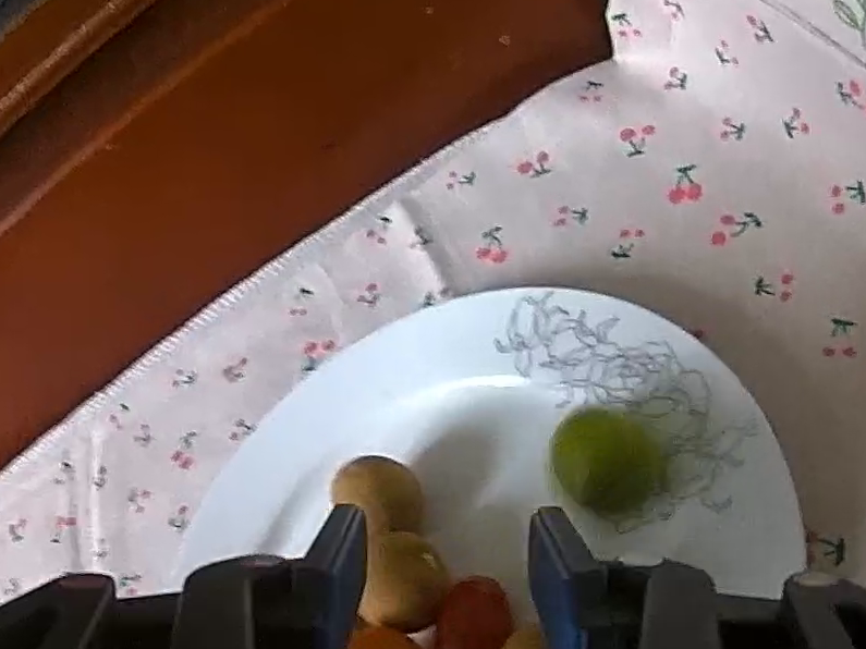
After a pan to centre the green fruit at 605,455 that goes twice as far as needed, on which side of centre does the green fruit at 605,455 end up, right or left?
Left.

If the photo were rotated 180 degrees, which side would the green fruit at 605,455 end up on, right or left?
Left.

